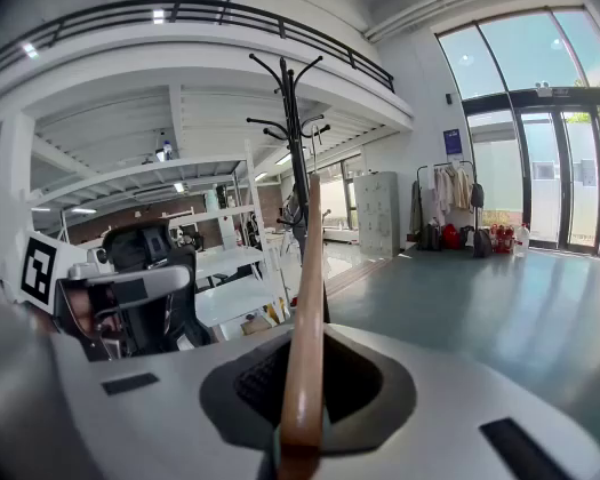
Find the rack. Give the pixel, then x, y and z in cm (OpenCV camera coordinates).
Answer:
(293, 125), at (-3.0, -43.6, 58.6)

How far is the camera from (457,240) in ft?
7.726

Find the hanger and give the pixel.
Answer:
(310, 284)

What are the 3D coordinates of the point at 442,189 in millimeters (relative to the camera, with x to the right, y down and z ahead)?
(2450, -890, 2365)

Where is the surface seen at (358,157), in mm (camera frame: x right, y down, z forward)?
(1596, -2309, 4352)

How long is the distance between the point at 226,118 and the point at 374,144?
10.458 ft

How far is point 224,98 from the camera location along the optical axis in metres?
1.830

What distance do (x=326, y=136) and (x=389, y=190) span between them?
197.6 centimetres

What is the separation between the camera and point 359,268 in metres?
2.881

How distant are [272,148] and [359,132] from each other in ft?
6.899

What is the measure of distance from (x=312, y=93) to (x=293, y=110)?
160.8 centimetres

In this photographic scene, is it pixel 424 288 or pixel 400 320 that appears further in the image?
pixel 424 288

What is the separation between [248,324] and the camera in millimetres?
1754

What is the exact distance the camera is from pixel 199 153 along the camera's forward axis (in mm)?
3182

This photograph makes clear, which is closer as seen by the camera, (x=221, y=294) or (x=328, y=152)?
(x=221, y=294)

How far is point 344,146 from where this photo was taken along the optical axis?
4296 millimetres

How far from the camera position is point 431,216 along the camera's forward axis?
9.222ft

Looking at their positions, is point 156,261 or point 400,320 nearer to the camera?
point 156,261

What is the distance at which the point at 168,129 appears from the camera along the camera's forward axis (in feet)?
6.793
